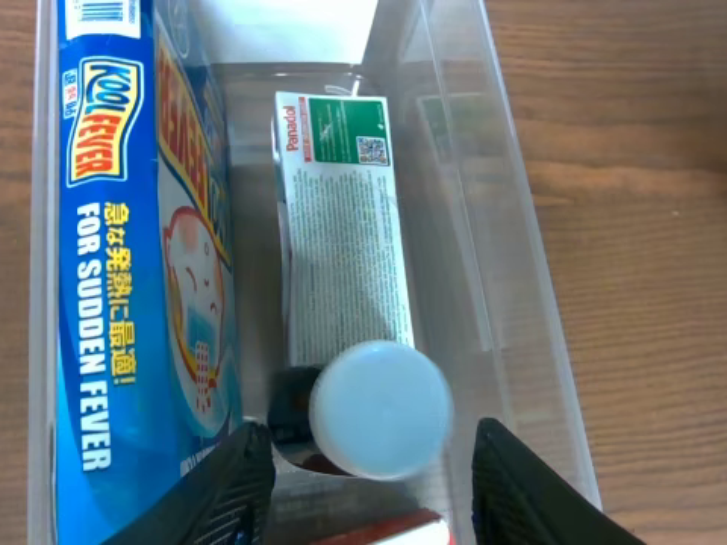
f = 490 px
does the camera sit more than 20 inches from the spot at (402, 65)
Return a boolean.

False

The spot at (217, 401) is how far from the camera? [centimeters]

Roughly 14.9 centimeters.

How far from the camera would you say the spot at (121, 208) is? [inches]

Approximately 4.4 inches.

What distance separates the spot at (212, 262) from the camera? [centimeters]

17.0 centimeters or so.

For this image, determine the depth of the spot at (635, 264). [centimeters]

I'd estimate 25.9 centimeters.

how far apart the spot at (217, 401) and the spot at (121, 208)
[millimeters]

About 67 millimeters, straight-line.

